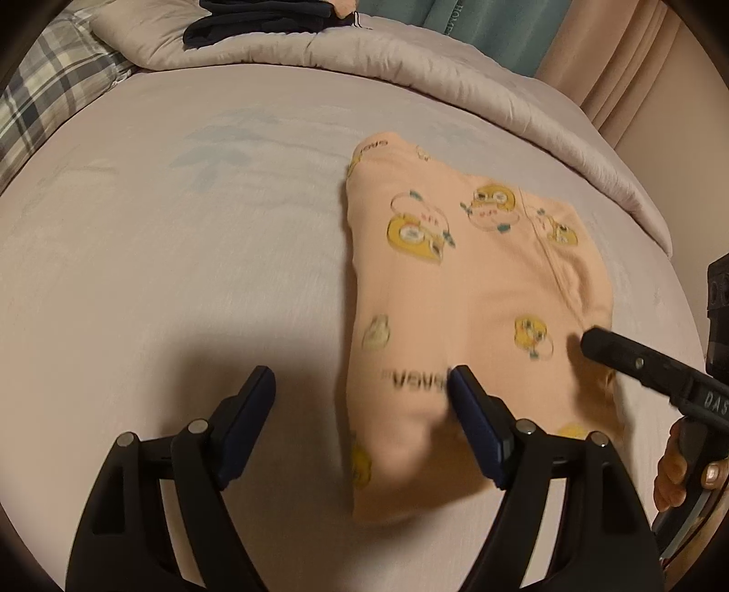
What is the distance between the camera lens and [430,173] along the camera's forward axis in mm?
161

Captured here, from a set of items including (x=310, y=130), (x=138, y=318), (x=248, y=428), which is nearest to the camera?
(x=248, y=428)

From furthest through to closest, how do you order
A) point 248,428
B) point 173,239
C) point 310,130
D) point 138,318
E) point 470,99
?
point 470,99, point 310,130, point 173,239, point 138,318, point 248,428

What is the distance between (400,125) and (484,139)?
142 mm

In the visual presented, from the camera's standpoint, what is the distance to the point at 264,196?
160 mm

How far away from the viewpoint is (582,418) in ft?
0.352

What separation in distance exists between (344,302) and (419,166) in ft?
0.319

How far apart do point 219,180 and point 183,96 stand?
0.225 m

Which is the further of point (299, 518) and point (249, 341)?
point (249, 341)

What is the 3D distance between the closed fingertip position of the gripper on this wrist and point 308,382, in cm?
3.1

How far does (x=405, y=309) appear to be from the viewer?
10.7 centimetres

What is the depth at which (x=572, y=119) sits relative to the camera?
53.5 centimetres

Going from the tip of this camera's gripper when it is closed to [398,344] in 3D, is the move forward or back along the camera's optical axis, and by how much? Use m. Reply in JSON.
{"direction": "back", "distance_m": 0.031}

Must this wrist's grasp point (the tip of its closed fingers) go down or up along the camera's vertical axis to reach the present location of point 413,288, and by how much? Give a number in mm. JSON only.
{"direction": "up", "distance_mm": 38}

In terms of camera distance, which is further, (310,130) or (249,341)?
(310,130)

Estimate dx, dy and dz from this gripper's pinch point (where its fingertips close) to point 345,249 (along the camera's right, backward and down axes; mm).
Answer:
(-12, -23, -61)

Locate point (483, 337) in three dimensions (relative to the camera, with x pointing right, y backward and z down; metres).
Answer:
(0.056, -0.125, 0.019)

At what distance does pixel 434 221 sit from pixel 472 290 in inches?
1.59

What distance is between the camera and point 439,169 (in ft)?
0.562

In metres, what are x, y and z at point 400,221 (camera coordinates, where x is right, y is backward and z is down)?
(0.016, -0.128, -0.036)

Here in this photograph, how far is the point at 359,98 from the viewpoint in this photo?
292 mm

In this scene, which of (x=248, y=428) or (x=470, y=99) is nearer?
(x=248, y=428)

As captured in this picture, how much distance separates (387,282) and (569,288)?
120 millimetres

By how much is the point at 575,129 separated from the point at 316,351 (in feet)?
2.478

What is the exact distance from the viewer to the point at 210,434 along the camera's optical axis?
0.213ft

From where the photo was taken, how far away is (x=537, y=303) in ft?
0.450

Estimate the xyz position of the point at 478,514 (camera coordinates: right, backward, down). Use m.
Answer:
(0.051, -0.092, 0.099)
